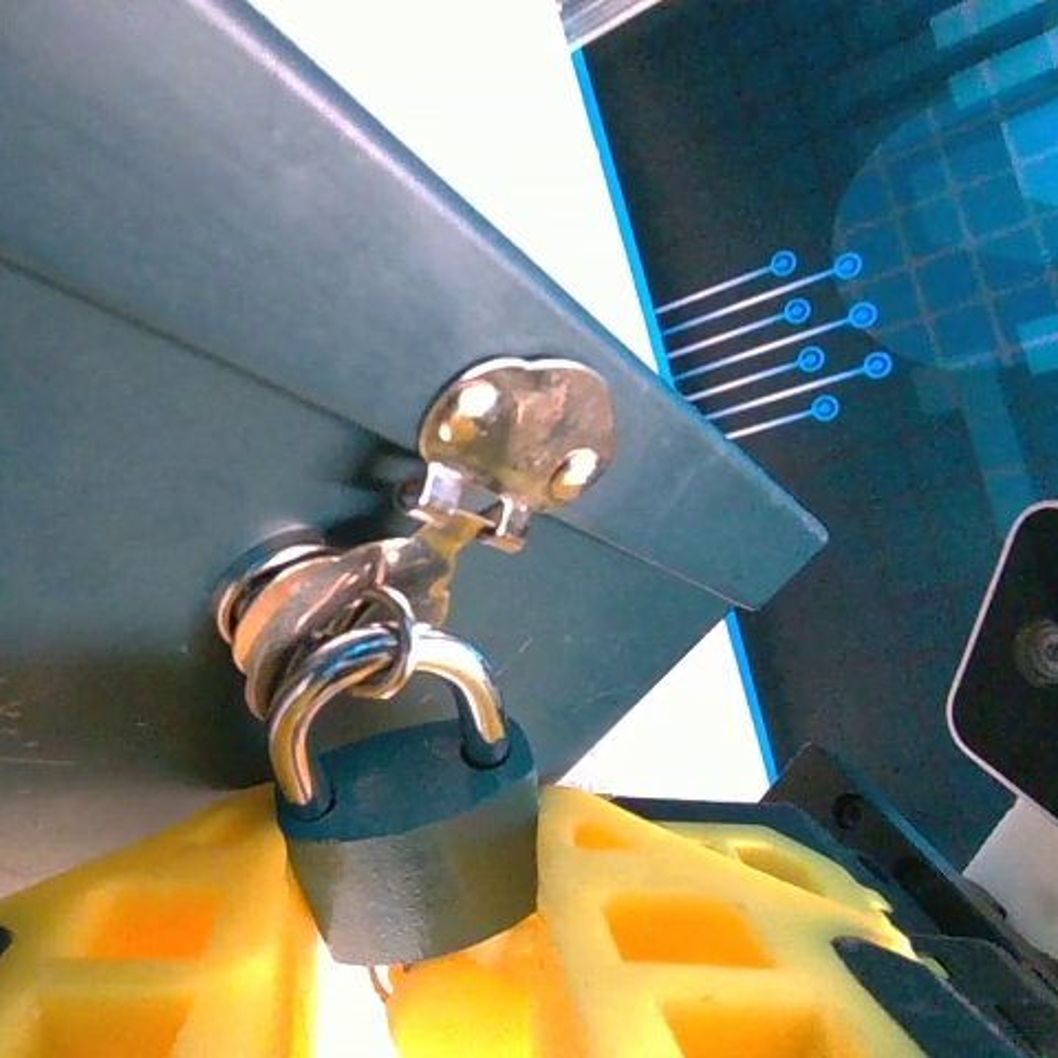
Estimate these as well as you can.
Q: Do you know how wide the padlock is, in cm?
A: 2.4cm
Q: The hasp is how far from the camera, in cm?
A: 6.9cm
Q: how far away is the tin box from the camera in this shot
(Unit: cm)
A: 5.6cm
